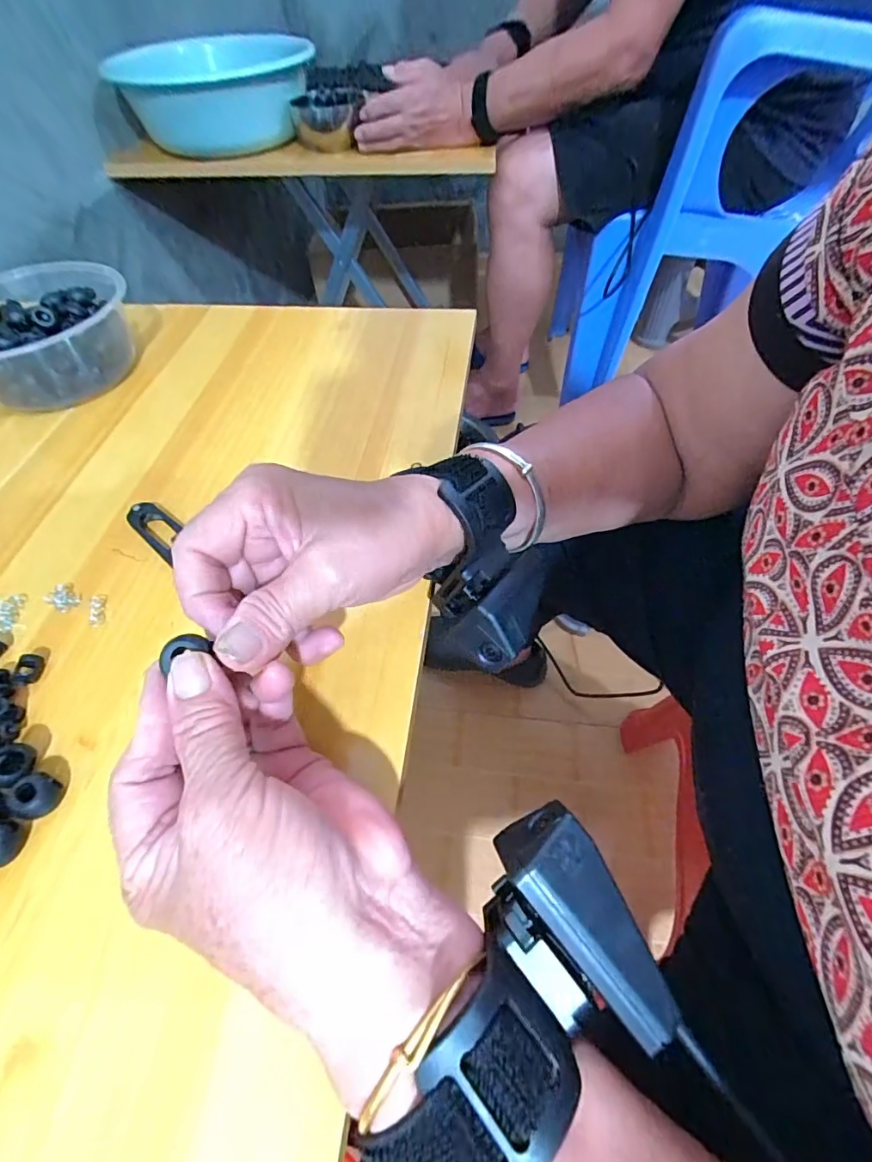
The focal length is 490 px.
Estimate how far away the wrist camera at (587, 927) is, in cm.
16.4
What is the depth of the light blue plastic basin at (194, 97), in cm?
58.3
